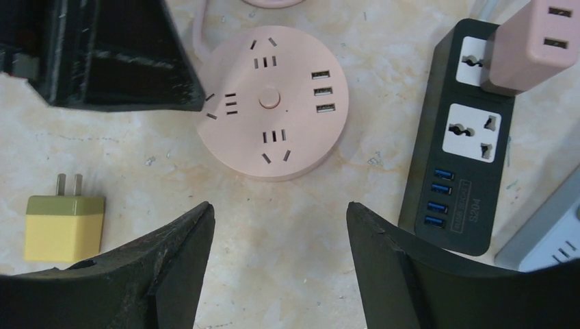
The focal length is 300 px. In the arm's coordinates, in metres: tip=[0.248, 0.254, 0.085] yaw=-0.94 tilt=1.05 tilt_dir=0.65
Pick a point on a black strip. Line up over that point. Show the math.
Black strip: at (462, 137)
Spot straight below the gripper: (287, 211)
Gap right in the image ≈ 0.116 m
Gap up in the image ≈ 0.047 m
Image right, in the arm's axes = (cos(yaw), sin(yaw)) = (cos(-0.94), sin(-0.94)) = (0.590, -0.808)
Image up, in the arm's axes = (-sin(yaw), cos(yaw)) = (0.808, 0.590)
Move = gap right · image right + gap up · image up = 0.116 · (0.590, -0.808) + 0.047 · (0.808, 0.590) = (0.106, -0.066) m
Target = tip + move = (0.248, 0.254) + (0.106, -0.066) = (0.354, 0.188) m
Length of the move = √(0.106² + (-0.066)²) = 0.125 m
Lined up to begin with (within 0.02 m)? 0.125 ≥ 0.02, so no
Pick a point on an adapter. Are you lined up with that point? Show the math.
Adapter: at (537, 41)
Spot straight below the gripper: (287, 211)
Gap right in the image ≈ 0.134 m
Gap up in the image ≈ 0.085 m
Image right, in the arm's axes = (cos(yaw), sin(yaw)) = (cos(-0.94), sin(-0.94)) = (0.590, -0.808)
Image up, in the arm's axes = (-sin(yaw), cos(yaw)) = (0.808, 0.590)
Move = gap right · image right + gap up · image up = 0.134 · (0.590, -0.808) + 0.085 · (0.808, 0.590) = (0.148, -0.058) m
Target = tip + move = (0.248, 0.254) + (0.148, -0.058) = (0.396, 0.196) m
Length of the move = √(0.148² + (-0.058)²) = 0.159 m
Lined up (within 0.02 m)? 0.159 ≥ 0.02, so no
